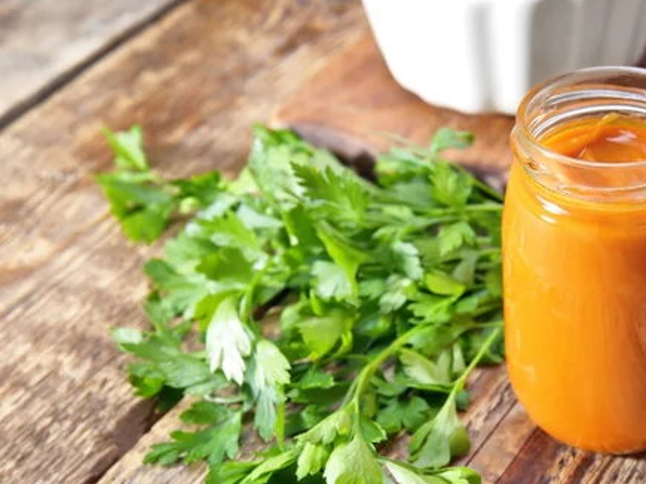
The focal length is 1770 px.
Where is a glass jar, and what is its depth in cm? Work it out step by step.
Position in the image: (614, 265)
Edge pixels: (611, 452), (614, 69)
Apparent span = √((614 - 611)² + (452 - 69)²) = 383 px
Real span ≈ 13.4 cm
Distance = focal length · real span / apparent span = 1770 · 13.4 / 383 = 61.9 cm
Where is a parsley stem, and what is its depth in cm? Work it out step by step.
Position in the image: (377, 363)
Edge pixels: (351, 403), (422, 322)
Apparent span = √((422 - 351)² + (403 - 322)²) = 108 px
Real span ≈ 4.0 cm
Distance = focal length · real span / apparent span = 1770 · 4.0 / 108 = 65.6 cm
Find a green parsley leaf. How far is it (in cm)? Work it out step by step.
Position in the image: (201, 438)
Edge pixels: (146, 462), (239, 419)
Apparent span = √((239 - 146)² + (462 - 419)²) = 102 px
Real span ≈ 3.8 cm
Distance = focal length · real span / apparent span = 1770 · 3.8 / 102 = 65.9 cm
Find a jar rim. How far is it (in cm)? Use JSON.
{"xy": [605, 73], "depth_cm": 63.4}
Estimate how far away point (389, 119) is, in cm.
80.5
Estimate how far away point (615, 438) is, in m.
0.644
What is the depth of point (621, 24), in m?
0.773
